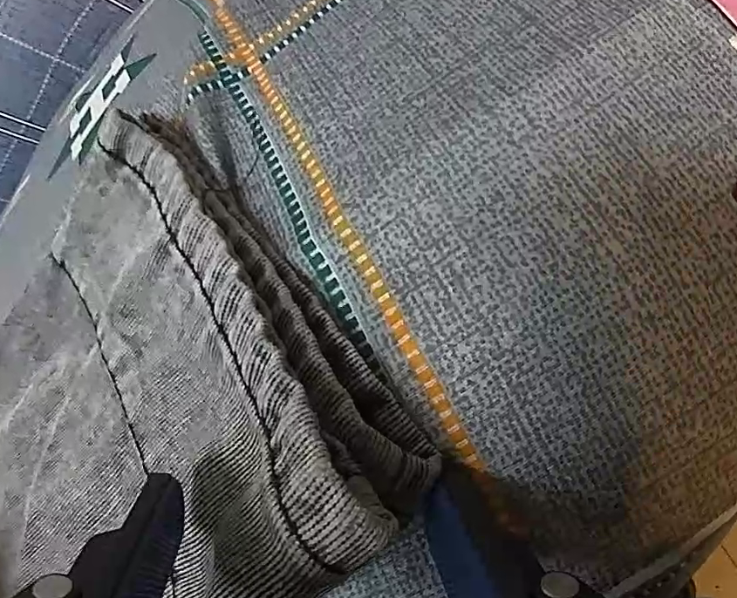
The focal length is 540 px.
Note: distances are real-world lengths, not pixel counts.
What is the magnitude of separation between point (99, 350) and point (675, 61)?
20.1cm

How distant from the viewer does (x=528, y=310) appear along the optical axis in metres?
0.114

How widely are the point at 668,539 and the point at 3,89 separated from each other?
54.2cm

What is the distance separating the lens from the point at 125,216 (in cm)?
18.0

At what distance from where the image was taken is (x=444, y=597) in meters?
0.106

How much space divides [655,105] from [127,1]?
0.449m

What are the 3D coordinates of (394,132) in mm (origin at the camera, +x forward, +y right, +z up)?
(140, 8, 45)

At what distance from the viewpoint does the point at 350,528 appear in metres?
0.104

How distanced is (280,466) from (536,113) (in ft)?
0.342

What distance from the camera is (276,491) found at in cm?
11.5

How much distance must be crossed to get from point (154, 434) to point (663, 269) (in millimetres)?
142

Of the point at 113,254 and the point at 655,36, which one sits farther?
the point at 113,254

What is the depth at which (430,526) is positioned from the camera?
10.9 cm

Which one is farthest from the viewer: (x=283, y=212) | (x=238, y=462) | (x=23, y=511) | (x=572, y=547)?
(x=23, y=511)

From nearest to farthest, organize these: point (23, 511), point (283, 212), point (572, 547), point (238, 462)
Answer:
point (572, 547) → point (238, 462) → point (283, 212) → point (23, 511)

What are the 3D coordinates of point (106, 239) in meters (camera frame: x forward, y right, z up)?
(0.184, -0.097, 0.024)

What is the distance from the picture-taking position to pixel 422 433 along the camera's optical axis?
12.1 centimetres

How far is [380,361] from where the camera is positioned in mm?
127

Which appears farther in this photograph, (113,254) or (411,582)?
(113,254)

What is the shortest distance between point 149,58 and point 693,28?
0.244 meters

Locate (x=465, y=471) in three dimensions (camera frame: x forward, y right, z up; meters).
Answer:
(0.113, 0.022, -0.037)

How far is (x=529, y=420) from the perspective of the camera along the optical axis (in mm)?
109

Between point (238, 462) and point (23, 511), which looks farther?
point (23, 511)
